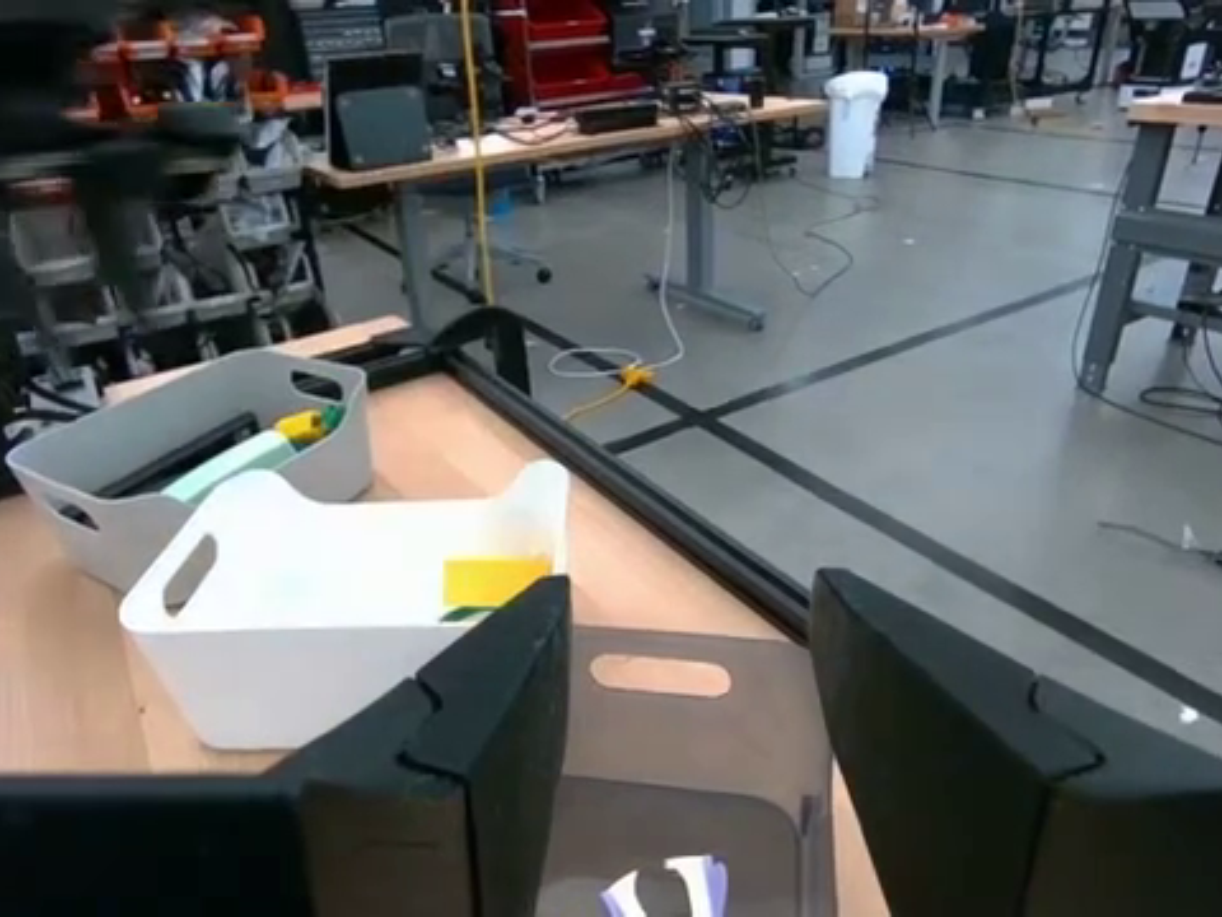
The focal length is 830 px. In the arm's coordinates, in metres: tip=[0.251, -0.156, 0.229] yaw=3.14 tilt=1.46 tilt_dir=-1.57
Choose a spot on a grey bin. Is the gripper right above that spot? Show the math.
Grey bin: at (670, 727)
Where the gripper would land: below the image
Offset right in the image ~ 0.004 m
Offset up in the image ~ 0.169 m
Image right, in the arm's axes = (cos(yaw), sin(yaw)) = (cos(3.14), sin(3.14)) = (-1.000, 0.002)
Image up, in the arm's axes = (-sin(yaw), cos(yaw)) = (-0.002, -1.000)
Move = offset right * image right + offset up * image up = 0.004 * (-1.000, 0.002) + 0.169 * (-0.002, -1.000) = (-0.004, -0.169) m
New position = tip + move = (0.251, -0.156) + (-0.004, -0.169) = (0.247, -0.325) m
Length of the move = sqrt((-0.004)**2 + (-0.169)**2) = 0.169 m
Lined up (within 0.02 m)? 0.169 >= 0.02, so no
